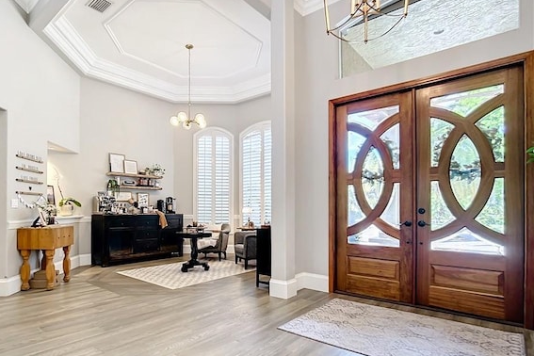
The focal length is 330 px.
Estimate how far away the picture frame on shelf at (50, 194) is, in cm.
598.0
